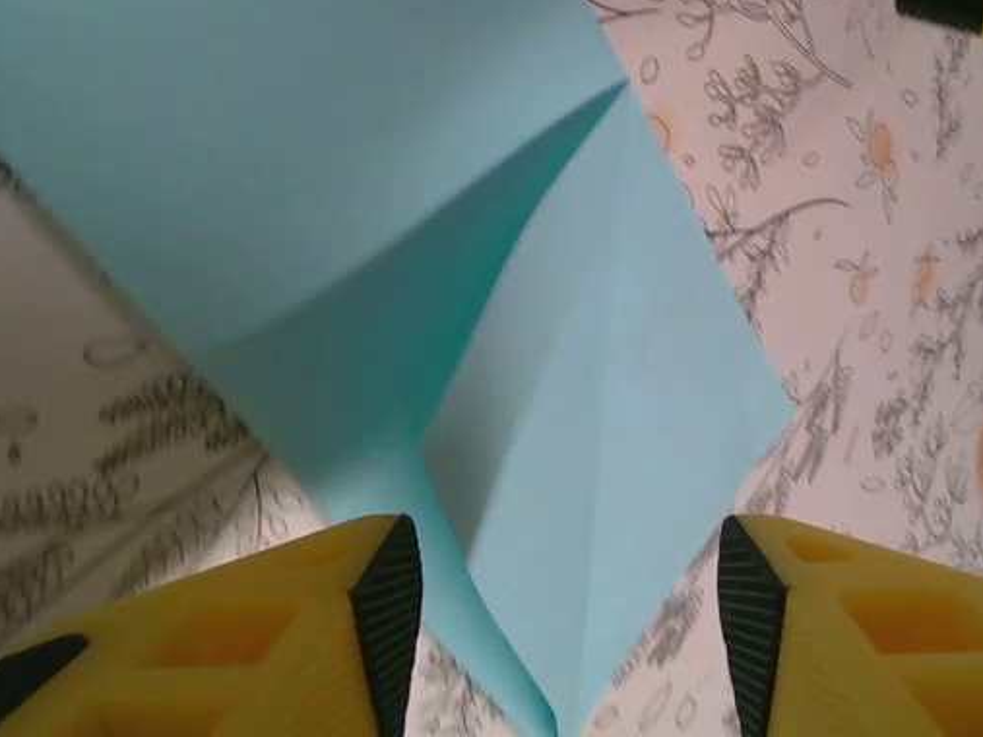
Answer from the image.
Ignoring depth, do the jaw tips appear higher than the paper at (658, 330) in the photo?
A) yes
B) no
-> B) no
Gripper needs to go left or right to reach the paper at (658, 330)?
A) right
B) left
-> A) right
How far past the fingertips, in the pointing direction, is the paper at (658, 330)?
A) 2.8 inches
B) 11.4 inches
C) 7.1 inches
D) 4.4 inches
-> A) 2.8 inches
